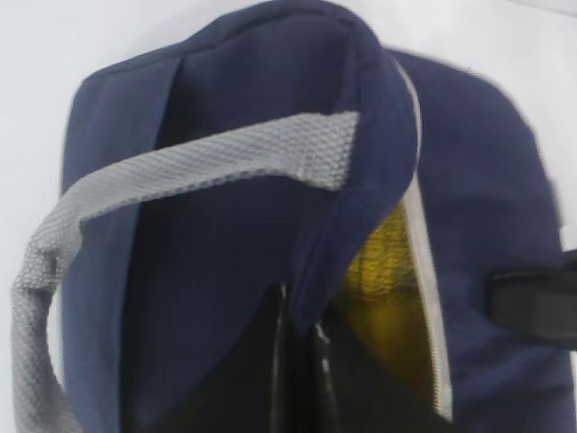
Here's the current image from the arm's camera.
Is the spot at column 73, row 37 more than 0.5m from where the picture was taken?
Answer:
No
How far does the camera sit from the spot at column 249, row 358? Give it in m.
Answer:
The spot at column 249, row 358 sits about 0.08m away.
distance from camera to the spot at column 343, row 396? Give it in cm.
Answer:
Roughly 7cm from the viewpoint.
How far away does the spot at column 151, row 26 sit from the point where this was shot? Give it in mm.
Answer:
About 362mm.
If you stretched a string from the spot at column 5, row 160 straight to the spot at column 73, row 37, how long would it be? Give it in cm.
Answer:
approx 11cm
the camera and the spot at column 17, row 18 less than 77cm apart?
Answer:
Yes
